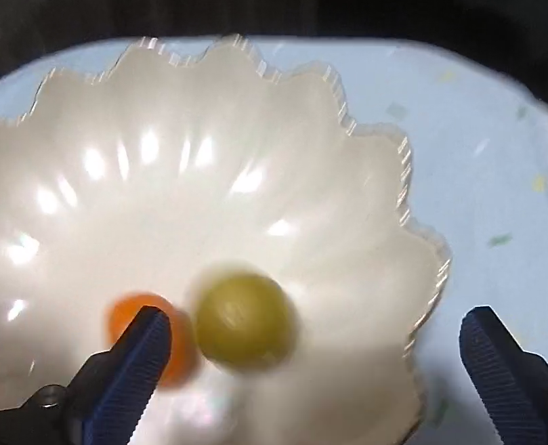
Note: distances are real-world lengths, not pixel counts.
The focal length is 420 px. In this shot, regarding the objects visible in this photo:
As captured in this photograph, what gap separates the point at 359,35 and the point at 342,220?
430 mm

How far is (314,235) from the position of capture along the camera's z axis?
22.4cm

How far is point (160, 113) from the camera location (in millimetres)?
255

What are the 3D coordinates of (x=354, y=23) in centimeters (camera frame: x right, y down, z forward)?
(11.0, -28.0, 53.1)

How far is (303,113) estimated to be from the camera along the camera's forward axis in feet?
0.74

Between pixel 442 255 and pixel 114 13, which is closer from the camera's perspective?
pixel 442 255

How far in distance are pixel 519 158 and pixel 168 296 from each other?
0.25 metres

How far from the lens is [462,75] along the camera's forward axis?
0.30 m

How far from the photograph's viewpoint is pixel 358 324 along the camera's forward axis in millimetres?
186

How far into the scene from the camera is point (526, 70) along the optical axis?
1.092ft

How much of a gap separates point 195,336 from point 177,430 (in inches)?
1.94

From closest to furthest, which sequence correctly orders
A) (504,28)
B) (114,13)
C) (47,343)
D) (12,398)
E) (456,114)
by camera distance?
(12,398), (47,343), (456,114), (504,28), (114,13)

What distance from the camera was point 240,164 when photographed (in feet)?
0.82

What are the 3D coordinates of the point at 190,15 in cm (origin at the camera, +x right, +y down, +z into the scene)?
(-12.4, -29.0, 53.1)

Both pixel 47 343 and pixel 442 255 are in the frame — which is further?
pixel 47 343

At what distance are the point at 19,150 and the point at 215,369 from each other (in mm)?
185

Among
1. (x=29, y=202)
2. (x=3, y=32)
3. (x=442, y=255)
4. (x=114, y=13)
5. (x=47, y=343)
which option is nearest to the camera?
(x=442, y=255)

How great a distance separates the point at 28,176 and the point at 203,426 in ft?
0.62

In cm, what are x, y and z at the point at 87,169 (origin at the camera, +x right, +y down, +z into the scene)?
(-12.5, -3.3, 25.7)

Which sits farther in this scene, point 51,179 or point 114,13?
point 114,13

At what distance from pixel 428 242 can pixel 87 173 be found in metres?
0.21

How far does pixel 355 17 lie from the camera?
0.52 meters

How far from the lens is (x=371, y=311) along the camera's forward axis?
0.595 ft
